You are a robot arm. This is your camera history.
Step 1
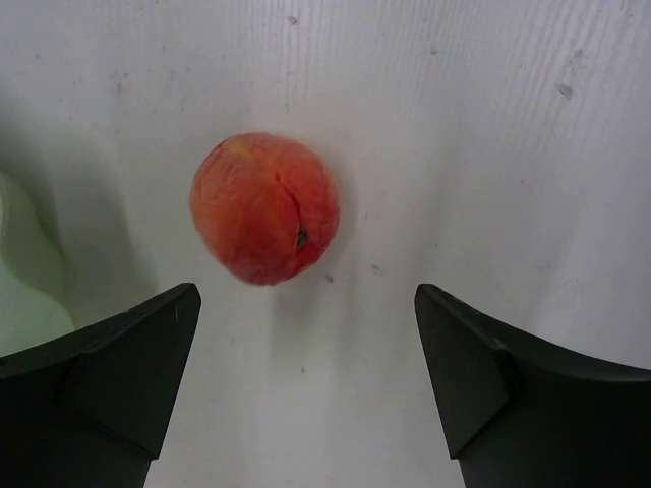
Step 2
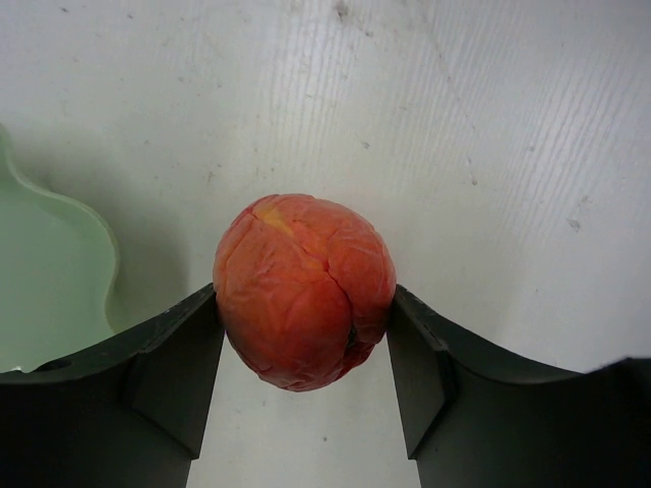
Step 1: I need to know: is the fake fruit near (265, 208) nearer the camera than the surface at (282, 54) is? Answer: Yes.
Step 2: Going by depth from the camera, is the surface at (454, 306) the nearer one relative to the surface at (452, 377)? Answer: No.
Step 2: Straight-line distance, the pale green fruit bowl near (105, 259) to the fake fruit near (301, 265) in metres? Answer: 0.179
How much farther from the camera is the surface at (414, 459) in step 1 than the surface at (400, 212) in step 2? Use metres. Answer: 0.045
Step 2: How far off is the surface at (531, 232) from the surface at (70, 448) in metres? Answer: 0.230
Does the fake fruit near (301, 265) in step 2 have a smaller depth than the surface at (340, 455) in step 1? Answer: Yes.
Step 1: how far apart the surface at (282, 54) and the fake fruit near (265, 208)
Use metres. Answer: 0.081
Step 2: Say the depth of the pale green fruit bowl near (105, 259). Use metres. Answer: 0.243
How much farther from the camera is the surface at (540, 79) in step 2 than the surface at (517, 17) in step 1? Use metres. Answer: 0.041
